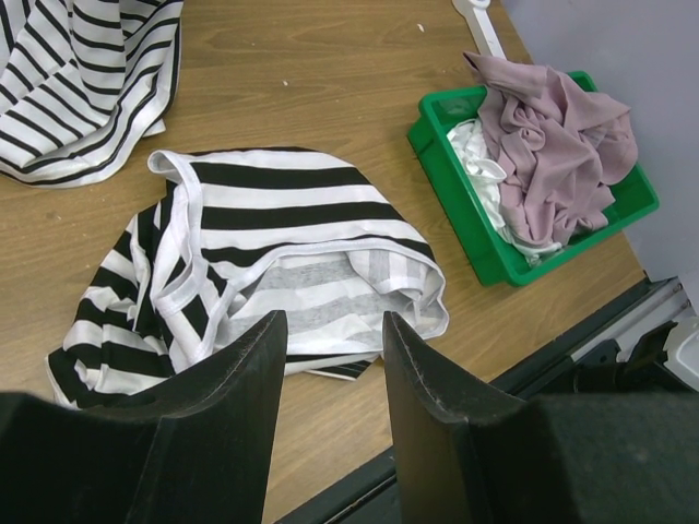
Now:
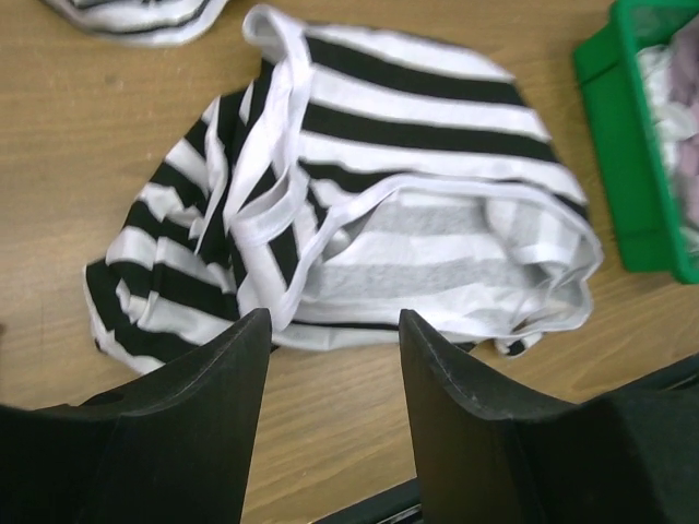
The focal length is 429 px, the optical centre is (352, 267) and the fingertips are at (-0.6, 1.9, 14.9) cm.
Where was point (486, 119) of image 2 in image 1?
[338, 197]
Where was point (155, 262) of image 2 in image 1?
[103, 342]
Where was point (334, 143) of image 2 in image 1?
[227, 234]
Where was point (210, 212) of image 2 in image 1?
[140, 298]
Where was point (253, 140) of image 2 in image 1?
[165, 242]
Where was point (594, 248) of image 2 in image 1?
[439, 273]
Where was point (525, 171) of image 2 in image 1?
[373, 228]
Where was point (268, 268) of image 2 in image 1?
[184, 328]
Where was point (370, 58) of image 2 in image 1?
[246, 169]
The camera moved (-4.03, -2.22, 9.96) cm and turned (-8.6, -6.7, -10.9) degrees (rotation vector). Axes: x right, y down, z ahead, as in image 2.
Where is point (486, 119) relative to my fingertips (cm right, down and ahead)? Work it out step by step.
Match in image 1: (338, 197)
Lens distortion: small
With the camera's turn undone = (338, 197) rotated by (8.6, 6.7, 10.9) degrees = (409, 132)
Shift in x = 409 - 486 = -77 px
Pixels from centre = 409 - 352 = 57 px
Depth = (focal length * move right - pixels from centre * move ahead) / shift = (429 * (-4.03) - 57 * 9.96) / (-77) = (-1728.87 - 567.72) / (-77) = -2296.59 / (-77) = 29.8 cm
Right of the camera = (x - centre x) * depth / focal length = (486 - 352) * 29.8 / 429 = 9.3 cm
Down from the camera = (y - centre y) * depth / focal length = (119 - 267) * 29.8 / 429 = -10.3 cm
From the fingertips = (right, down, depth) - fingertips = (9.3, -10.3, 29.8) - (-0.6, 1.9, 14.9) = (9.9, -12.2, 14.9) cm
Between the fingers? no
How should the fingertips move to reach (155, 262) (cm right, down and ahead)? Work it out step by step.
Match in image 1: (103, 342)
Lens distortion: small
With the camera's turn undone = (103, 342) rotated by (8.6, 6.7, 10.9) degrees = (164, 234)
Shift in y = 234 - 262 = -28 px
Pixels from centre = 234 - 267 = -33 px
Depth = (focal length * move down - pixels from centre * move ahead) / shift = (429 * (-2.22) - (-33) * 9.96) / (-28) = (-952.38 - (-328.68)) / (-28) = -623.7 / (-28) = 22.3 cm
Right of the camera = (x - centre x) * depth / focal length = (155 - 352) * 22.3 / 429 = -10.2 cm
Down from the camera = (y - centre y) * depth / focal length = (262 - 267) * 22.3 / 429 = -0.3 cm
From the fingertips = (right, down, depth) - fingertips = (-10.2, -0.3, 22.3) - (-0.6, 1.9, 14.9) = (-9.6, -2.2, 7.4) cm
Between the fingers? no
